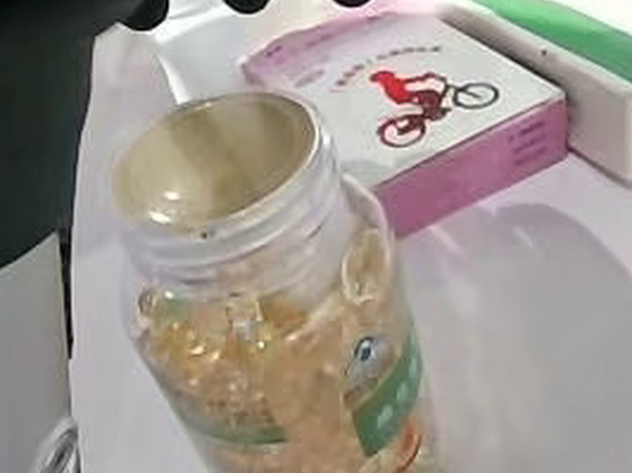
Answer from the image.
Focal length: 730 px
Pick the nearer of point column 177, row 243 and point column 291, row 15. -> point column 177, row 243
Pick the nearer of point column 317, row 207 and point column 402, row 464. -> point column 317, row 207
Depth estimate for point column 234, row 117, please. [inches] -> 5.2 in
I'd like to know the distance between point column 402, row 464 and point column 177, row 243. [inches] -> 2.7 in
